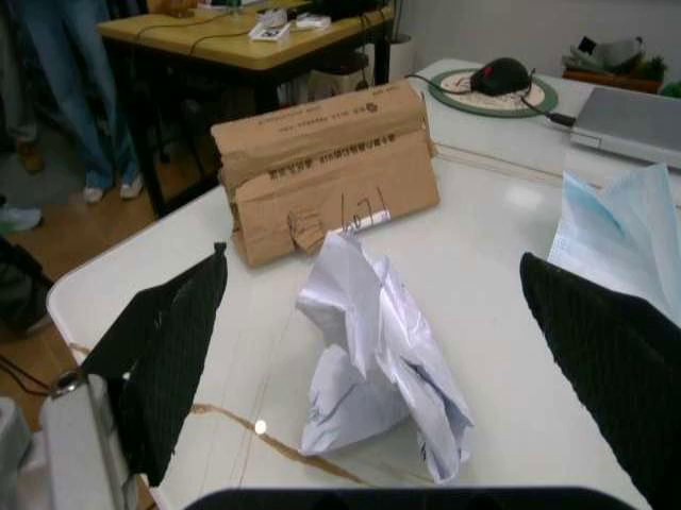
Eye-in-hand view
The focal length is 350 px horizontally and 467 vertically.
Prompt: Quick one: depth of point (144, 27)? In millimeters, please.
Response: about 1358 mm

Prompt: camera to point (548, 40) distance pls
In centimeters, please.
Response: about 200.1 cm

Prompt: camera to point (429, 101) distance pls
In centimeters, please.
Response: about 59.3 cm

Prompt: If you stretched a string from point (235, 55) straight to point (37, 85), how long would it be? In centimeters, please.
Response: about 240.8 cm

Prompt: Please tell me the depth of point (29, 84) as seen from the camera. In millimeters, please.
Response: about 2320 mm

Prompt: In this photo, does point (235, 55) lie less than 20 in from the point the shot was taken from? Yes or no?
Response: no

